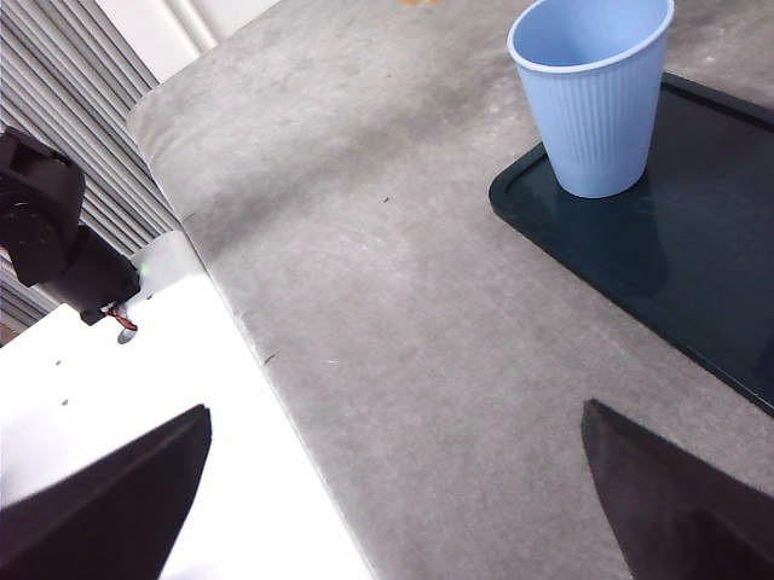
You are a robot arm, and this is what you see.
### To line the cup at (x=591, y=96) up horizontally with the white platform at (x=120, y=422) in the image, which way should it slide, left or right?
left

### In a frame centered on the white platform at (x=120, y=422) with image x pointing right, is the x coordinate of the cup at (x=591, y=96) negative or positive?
positive

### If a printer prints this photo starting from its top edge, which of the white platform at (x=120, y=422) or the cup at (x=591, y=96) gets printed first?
the cup

